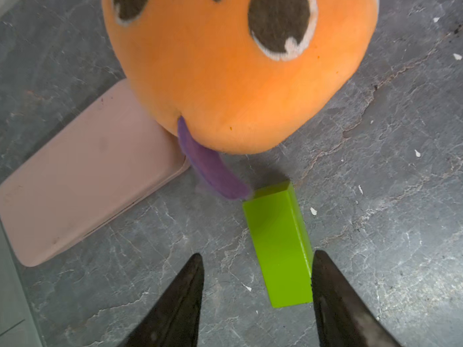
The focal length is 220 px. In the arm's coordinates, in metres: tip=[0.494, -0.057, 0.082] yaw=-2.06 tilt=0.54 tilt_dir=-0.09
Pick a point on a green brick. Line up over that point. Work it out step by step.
Green brick: pixel (275, 248)
Spot straight below the gripper: (269, 238)
Error right in the picture ≈ 0.002 m
Error up in the picture ≈ -0.004 m
Picture right, in the arm's axes = (cos(yaw), sin(yaw)) = (cos(-2.06), sin(-2.06)) = (-0.470, -0.883)
Picture up, in the arm's axes = (-sin(yaw), cos(yaw)) = (0.883, -0.470)
Move = error right × picture right + error up × picture up = 0.002 × (-0.470, -0.883) + (-0.004) × (0.883, -0.470) = (-0.004, 0.000) m
Target = tip + move = (0.494, -0.057) + (-0.004, 0.000) = (0.490, -0.057) m
Distance to move = √((-0.004)² + 0.000²) = 0.004 m
Lined up before the move (within 0.02 m)? 0.004 < 0.02, so yes
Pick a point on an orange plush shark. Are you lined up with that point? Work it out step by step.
Orange plush shark: pixel (236, 54)
Spot straight below the gripper: (269, 238)
Error right in the picture ≈ -0.002 m
Error up in the picture ≈ 0.077 m
Picture right, in the arm's axes = (cos(yaw), sin(yaw)) = (cos(-2.06), sin(-2.06)) = (-0.470, -0.883)
Picture up, in the arm's axes = (-sin(yaw), cos(yaw)) = (0.883, -0.470)
Move = error right × picture right + error up × picture up = -0.002 × (-0.470, -0.883) + 0.077 × (0.883, -0.470) = (0.069, -0.034) m
Target = tip + move = (0.494, -0.057) + (0.069, -0.034) = (0.563, -0.091) m
Distance to move = √(0.069² + (-0.034)²) = 0.077 m
Lined up (within 0.02 m)? 0.077 ≥ 0.02, so no
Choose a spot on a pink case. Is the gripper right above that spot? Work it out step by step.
Pink case: pixel (88, 172)
Spot straight below the gripper: (269, 238)
Error right in the picture ≈ -0.127 m
Error up in the picture ≈ 0.033 m
Picture right, in the arm's axes = (cos(yaw), sin(yaw)) = (cos(-2.06), sin(-2.06)) = (-0.470, -0.883)
Picture up, in the arm's axes = (-sin(yaw), cos(yaw)) = (0.883, -0.470)
Move = error right × picture right + error up × picture up = -0.127 × (-0.470, -0.883) + 0.033 × (0.883, -0.470) = (0.089, 0.097) m
Target = tip + move = (0.494, -0.057) + (0.089, 0.097) = (0.583, 0.040) m
Distance to move = √(0.089² + 0.097²) = 0.132 m
Lined up (within 0.02 m)? 0.132 ≥ 0.02, so no
